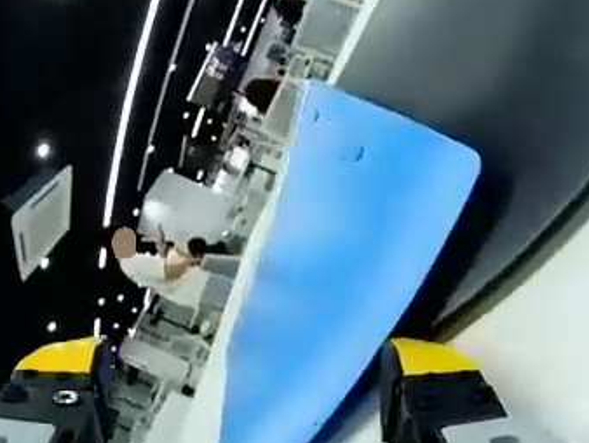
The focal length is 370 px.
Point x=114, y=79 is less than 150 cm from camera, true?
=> No.
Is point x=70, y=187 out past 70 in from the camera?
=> Yes.
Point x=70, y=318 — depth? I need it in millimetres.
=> 4618 mm.
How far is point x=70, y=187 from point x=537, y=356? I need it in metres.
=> 3.990 m.
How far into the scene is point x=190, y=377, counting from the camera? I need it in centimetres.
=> 474.4 cm.
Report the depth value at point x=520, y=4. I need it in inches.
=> 4.5 in.
